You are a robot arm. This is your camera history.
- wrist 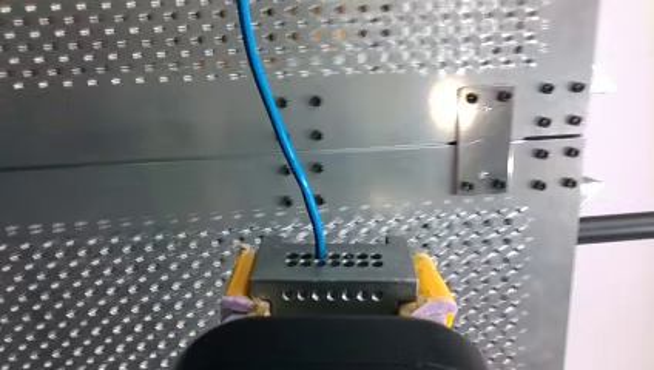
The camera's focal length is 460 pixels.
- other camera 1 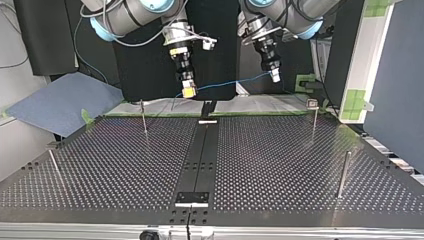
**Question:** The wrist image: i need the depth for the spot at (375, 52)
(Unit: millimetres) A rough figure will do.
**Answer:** 406 millimeters.

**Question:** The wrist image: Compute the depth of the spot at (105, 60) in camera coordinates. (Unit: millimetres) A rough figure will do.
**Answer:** 391 millimeters.

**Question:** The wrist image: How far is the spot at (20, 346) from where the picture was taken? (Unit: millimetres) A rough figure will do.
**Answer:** 443 millimeters.

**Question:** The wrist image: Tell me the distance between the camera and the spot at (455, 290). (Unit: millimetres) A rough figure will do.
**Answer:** 470 millimeters.

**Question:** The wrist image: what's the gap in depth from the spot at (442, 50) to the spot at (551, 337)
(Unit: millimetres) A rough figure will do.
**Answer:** 77 millimeters.

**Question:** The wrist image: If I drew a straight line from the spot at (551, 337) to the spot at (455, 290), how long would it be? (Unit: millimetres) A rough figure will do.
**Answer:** 117 millimeters.

